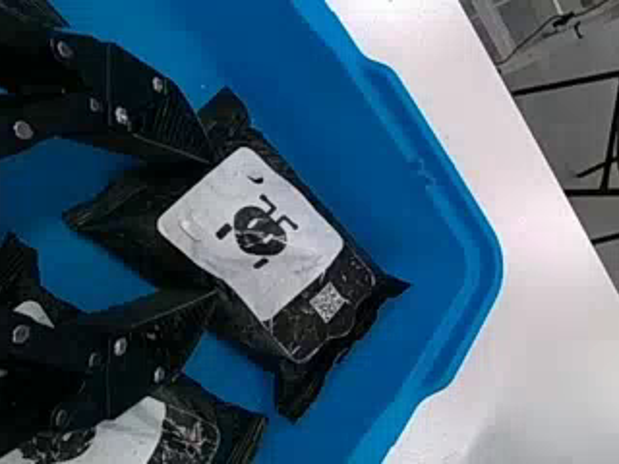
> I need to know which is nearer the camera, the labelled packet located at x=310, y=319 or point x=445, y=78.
The labelled packet located at x=310, y=319.
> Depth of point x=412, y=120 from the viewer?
17.9 centimeters.
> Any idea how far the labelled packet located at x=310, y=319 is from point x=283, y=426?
5.1 centimeters.
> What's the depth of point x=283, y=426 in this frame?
19.3 centimeters.
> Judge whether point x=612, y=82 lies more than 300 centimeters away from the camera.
No.
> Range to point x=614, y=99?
204.8 centimeters.
